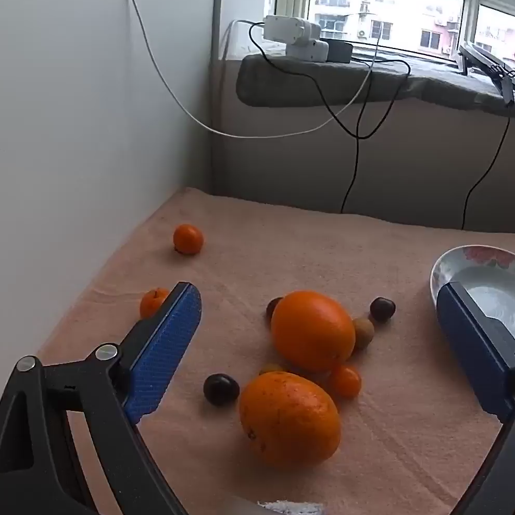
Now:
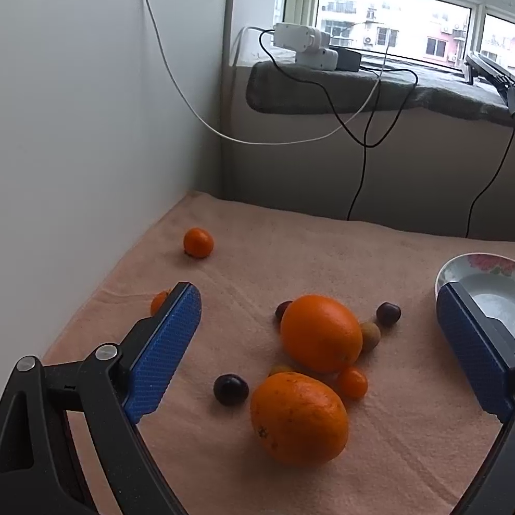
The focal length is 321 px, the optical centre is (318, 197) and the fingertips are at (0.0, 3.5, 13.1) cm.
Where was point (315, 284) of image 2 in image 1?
[305, 280]
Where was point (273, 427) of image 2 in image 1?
[261, 429]
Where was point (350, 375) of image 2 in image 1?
[342, 373]
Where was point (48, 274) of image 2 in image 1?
[35, 274]
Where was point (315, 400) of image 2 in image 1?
[303, 401]
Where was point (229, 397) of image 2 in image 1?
[219, 397]
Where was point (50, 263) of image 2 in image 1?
[36, 264]
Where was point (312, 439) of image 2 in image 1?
[301, 441]
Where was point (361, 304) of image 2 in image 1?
[353, 300]
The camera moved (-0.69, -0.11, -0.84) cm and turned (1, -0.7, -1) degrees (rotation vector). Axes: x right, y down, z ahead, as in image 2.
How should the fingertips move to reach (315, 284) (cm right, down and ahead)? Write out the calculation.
Match in image 1: (305, 280)
Lens distortion: small
Without the rotation = (305, 280) rotated by (-1, 0.7, 1) degrees = (307, 286)
Parallax in x = 307 - 315 = -8 px, too small to triangulate
Depth by eye ~ 34.9 cm
Right of the camera ~ -0.3 cm
Down from the camera ~ 9.7 cm
From the fingertips = (right, down, depth) - fingertips = (-0.3, 9.7, 34.9) - (0.0, 3.5, 13.1) = (-0.3, 6.2, 21.8) cm
Between the fingers? no
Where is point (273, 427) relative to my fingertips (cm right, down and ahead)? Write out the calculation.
Match in image 1: (261, 429)
Lens distortion: too large to triangulate
Depth by eye ~ 15.5 cm
Right of the camera ~ -2.7 cm
Down from the camera ~ 13.8 cm
From the fingertips = (right, down, depth) - fingertips = (-2.7, 13.8, 15.5) - (0.0, 3.5, 13.1) = (-2.7, 10.3, 2.4) cm
Between the fingers? no
